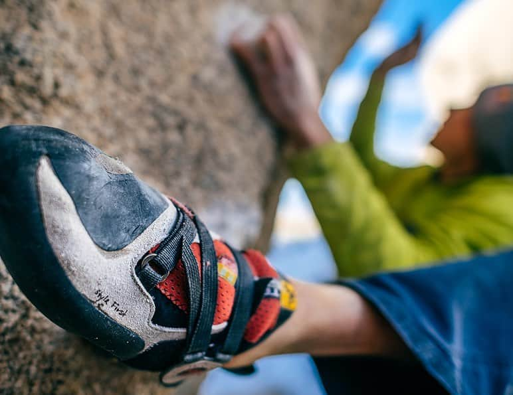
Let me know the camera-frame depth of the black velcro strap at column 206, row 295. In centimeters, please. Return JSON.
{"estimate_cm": 25.9}
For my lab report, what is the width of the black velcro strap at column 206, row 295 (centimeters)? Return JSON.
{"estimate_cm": 1.5}
